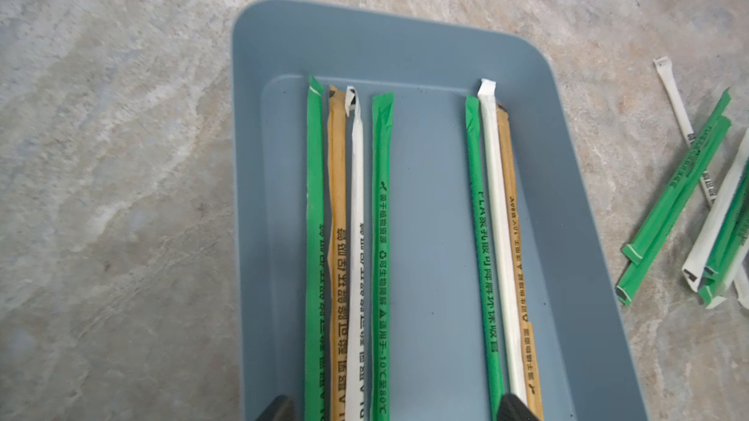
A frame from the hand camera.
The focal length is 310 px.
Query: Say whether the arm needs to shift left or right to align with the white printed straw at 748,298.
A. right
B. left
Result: A. right
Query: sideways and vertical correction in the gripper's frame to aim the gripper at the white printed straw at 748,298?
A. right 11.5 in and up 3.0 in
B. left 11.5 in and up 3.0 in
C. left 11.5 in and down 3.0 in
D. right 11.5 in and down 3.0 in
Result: D. right 11.5 in and down 3.0 in
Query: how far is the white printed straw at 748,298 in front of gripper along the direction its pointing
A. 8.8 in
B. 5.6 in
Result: B. 5.6 in
